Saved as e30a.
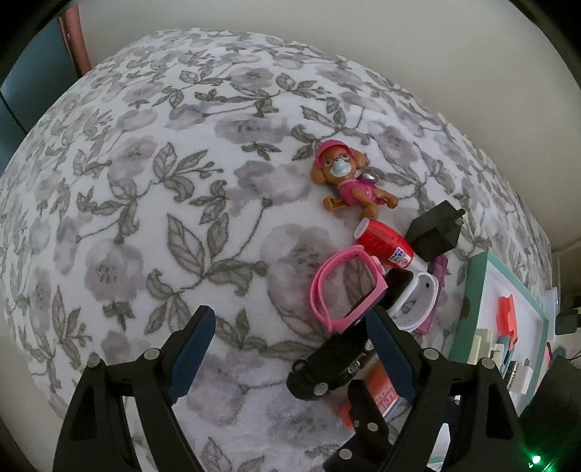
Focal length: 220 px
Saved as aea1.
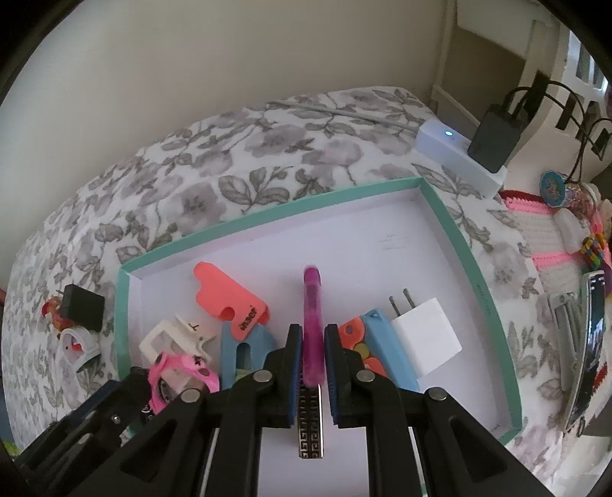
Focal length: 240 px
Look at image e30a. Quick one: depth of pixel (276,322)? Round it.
Looks like 16 centimetres.
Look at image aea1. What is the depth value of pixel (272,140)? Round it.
25 centimetres.
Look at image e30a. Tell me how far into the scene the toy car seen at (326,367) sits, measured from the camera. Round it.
12 centimetres, roughly.
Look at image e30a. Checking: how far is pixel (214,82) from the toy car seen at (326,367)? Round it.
34 centimetres or so.
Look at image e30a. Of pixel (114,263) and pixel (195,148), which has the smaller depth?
That would be pixel (114,263).
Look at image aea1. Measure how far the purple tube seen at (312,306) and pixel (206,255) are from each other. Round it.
Just about 11 centimetres.
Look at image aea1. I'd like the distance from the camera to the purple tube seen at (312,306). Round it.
The camera is 14 centimetres from the purple tube seen at (312,306).
